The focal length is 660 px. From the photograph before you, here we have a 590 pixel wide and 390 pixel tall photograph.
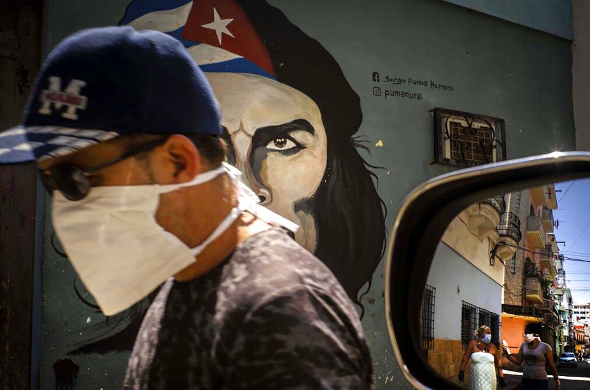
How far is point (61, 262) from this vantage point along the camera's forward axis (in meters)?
4.69

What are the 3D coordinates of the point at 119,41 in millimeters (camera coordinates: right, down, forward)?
(-302, -264, 1137)

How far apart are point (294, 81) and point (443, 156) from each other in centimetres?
165

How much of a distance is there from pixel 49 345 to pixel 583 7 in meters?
6.36

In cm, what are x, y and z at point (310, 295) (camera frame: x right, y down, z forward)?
(2, 16, 103)

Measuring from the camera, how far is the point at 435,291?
1132 millimetres

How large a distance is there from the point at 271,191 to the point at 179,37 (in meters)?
1.42

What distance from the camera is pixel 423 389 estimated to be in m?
1.14

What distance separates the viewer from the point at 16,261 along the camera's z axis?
15.1ft

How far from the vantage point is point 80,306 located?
471 centimetres

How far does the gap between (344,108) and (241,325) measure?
16.1 ft

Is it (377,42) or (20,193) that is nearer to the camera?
(20,193)

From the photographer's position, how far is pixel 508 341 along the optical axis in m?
0.99

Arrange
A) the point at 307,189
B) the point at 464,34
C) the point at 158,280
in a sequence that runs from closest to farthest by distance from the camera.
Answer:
the point at 158,280 < the point at 307,189 < the point at 464,34

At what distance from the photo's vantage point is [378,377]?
554 cm

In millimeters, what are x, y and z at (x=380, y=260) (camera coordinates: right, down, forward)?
(746, 576, 5785)

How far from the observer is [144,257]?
127cm

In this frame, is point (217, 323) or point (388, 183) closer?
point (217, 323)

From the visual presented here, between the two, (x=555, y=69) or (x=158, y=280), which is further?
(x=555, y=69)

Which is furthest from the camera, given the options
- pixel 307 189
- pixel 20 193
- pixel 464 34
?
pixel 464 34

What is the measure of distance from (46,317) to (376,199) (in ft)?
9.36

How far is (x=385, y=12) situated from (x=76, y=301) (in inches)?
146

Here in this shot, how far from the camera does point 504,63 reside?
6770mm
